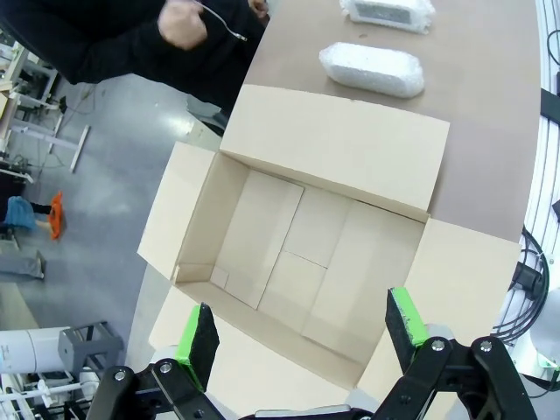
Estimate the real-world distance between pixel (381, 264) and pixel (399, 392). Report lengths in cm. Answer: 42.5 centimeters
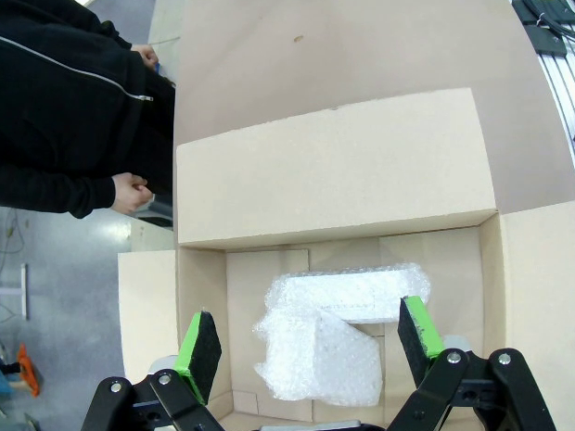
Estimate the real-world distance between pixel (235, 250) and pixel (448, 146). Report lengths in cm. Answer: 30.6 centimeters
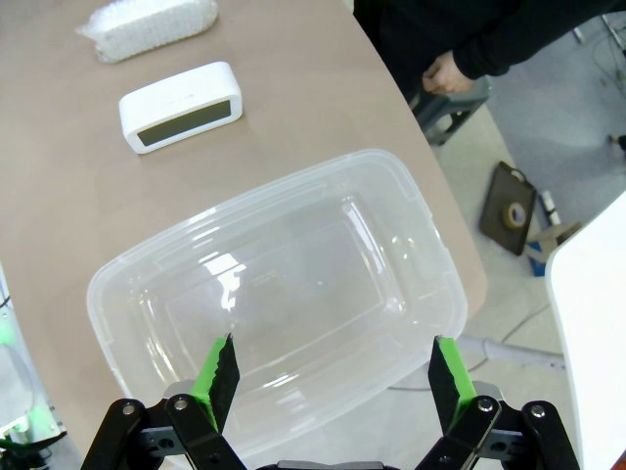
Estimate the real-world distance between pixel (572, 114) and pixel (329, 258). Report lengths in cm. Answer: 233.9 centimeters
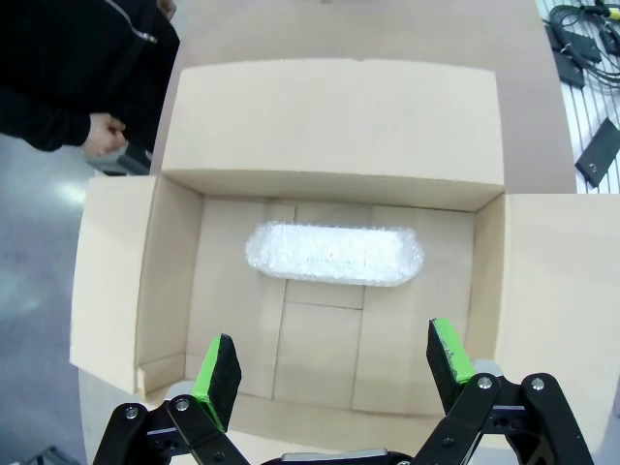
Estimate the real-world distance between pixel (486, 277) and pixel (444, 66). Report lengths in cm. Answer: 21.6 centimeters
